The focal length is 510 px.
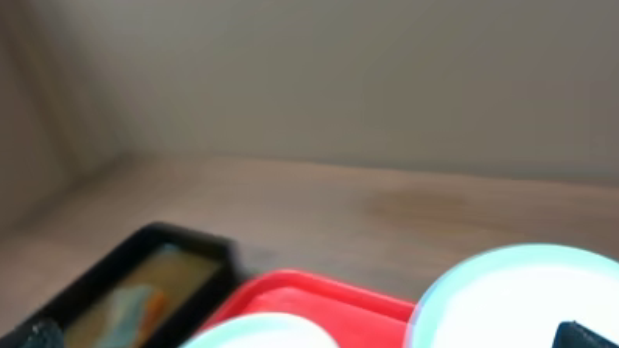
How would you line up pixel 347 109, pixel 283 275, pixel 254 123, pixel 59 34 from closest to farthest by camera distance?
pixel 283 275, pixel 347 109, pixel 254 123, pixel 59 34

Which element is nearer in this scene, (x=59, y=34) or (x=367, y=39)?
(x=367, y=39)

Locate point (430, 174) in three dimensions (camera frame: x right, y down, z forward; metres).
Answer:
(0.157, 0.001, 0.658)

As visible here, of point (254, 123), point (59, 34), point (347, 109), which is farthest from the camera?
point (59, 34)

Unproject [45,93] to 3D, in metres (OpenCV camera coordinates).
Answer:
(-0.503, -0.153, 0.953)

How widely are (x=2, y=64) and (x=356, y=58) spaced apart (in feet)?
2.156

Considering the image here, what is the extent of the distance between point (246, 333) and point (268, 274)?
76 mm

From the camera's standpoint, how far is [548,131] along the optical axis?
55.2cm

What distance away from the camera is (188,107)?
2.862 feet

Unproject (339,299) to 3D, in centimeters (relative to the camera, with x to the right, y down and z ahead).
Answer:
(3.0, 12.3, 50.2)

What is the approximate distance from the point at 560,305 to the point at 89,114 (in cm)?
92.9

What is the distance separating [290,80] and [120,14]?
336 millimetres

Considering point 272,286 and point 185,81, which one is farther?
point 185,81

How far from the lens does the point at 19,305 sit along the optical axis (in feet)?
2.202

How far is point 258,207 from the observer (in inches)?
28.07

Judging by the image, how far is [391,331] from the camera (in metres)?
0.453

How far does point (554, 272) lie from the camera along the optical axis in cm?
40.6

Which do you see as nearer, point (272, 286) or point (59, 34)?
point (272, 286)

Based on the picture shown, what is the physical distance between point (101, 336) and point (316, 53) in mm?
420

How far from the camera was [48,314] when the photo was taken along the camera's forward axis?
58.9 centimetres

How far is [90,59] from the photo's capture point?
37.18 inches

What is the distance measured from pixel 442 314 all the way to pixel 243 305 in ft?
0.699

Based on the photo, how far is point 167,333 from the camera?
1.625ft
